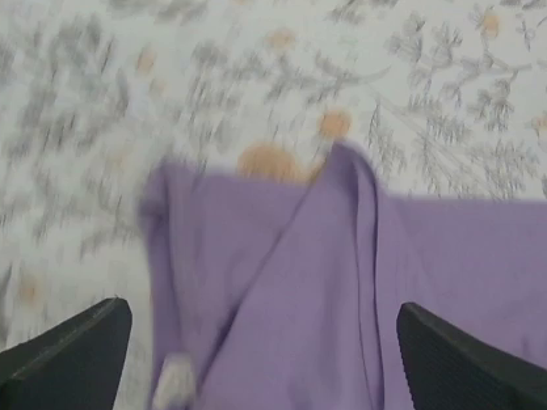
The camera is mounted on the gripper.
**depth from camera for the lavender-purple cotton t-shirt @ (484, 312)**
Around 322 mm

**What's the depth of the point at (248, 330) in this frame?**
Around 304 mm

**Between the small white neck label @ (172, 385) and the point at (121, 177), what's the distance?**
Around 132 mm

